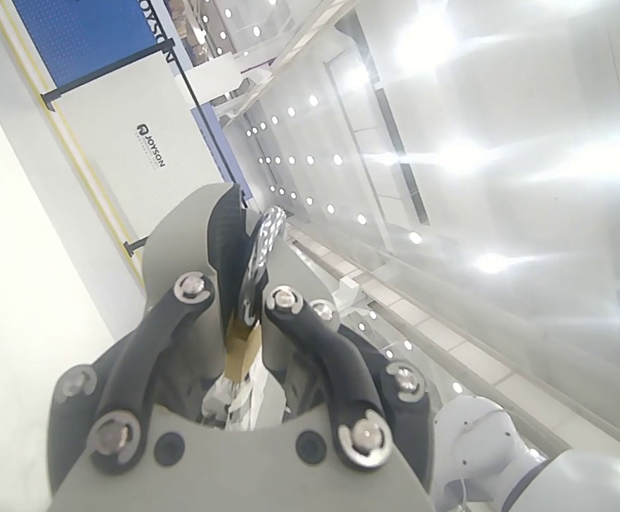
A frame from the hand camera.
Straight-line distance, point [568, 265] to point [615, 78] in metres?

I get 2.10 m.

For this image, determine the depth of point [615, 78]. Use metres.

Somewhere near 2.92 m.

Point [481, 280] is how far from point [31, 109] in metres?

My estimate is 5.85 m.

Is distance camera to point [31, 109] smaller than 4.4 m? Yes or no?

yes

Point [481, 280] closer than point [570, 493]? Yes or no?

no

